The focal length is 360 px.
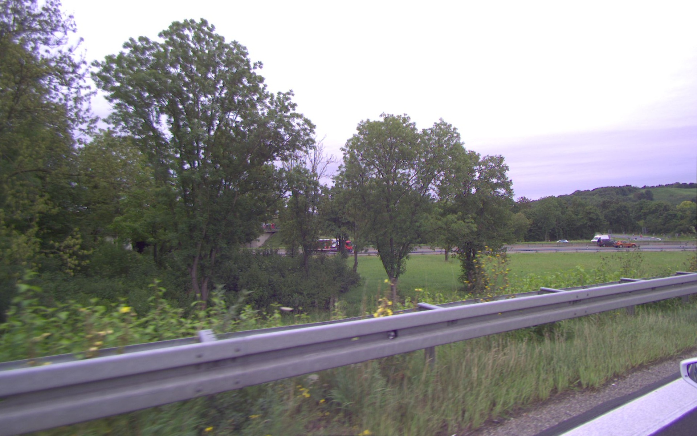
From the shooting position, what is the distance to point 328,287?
29161 mm

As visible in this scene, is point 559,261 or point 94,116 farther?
point 559,261

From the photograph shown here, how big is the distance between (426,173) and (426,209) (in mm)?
3796

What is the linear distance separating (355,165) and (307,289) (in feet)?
33.6

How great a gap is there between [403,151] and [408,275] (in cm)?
2294

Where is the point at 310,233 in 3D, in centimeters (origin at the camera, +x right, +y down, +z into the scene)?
(-368, 112, 3284)

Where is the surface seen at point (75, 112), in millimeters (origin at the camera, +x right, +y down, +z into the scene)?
(-10342, -3882, 13412)

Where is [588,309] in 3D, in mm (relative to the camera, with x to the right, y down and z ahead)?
(2867, 1029, 4321)

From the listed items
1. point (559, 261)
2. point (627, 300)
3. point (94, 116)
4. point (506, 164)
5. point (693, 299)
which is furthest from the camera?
point (559, 261)

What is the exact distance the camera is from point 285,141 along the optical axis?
2306 centimetres

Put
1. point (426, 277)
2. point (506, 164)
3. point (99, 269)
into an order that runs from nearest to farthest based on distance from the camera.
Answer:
point (99, 269)
point (506, 164)
point (426, 277)

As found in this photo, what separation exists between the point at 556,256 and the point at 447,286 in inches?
1466

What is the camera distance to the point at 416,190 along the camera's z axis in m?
28.2

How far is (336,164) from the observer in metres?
34.2

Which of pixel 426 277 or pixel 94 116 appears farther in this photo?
pixel 426 277

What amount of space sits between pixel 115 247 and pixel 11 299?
48.2 ft

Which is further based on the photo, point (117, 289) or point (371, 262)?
point (371, 262)

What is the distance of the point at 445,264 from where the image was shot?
55969mm

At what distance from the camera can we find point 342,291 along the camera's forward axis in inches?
1402

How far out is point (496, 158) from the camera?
36.0 meters

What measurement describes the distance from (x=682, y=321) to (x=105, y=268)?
111ft

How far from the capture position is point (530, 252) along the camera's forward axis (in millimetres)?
71338

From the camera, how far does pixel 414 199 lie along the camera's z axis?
30.2 m
